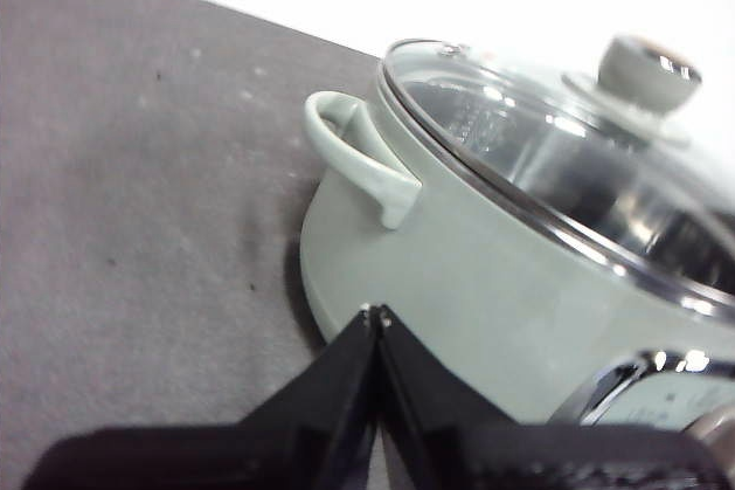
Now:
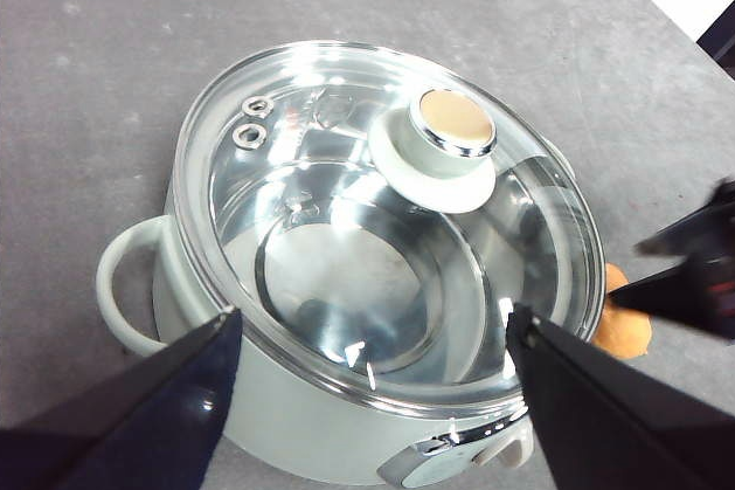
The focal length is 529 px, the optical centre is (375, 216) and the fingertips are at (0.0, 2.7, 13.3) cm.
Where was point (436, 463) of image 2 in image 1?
[637, 405]
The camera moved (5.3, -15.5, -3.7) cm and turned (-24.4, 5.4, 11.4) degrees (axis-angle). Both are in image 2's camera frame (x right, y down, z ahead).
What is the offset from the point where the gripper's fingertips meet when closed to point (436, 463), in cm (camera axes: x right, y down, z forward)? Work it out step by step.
Same point in image 1: (637, 405)
Lens distortion: small
Without the rotation = (637, 405) rotated by (24.4, -5.4, -11.4) degrees = (577, 125)
Disparity in y = 125 - 463 = -338 px
Pixels from centre = 125 - 216 = -91 px
Depth = (focal length * move down - pixels from centre * move ahead) / disparity = (529 * (-15.5) - (-91) * (-3.7)) / (-338) = (-8199.5 - 336.7) / (-338) = -8536.2 / (-338) = 25.3 cm
Right of the camera = (x - centre x) * depth / focal length = (436 - 375) * 25.3 / 529 = 2.9 cm
Down from the camera = (y - centre y) * depth / focal length = (463 - 216) * 25.3 / 529 = 11.8 cm
From the fingertips = (right, down, depth) - fingertips = (2.9, 11.8, 25.3) - (0.0, 2.7, 13.3) = (2.9, 9.1, 12.0) cm
Between the fingers? no
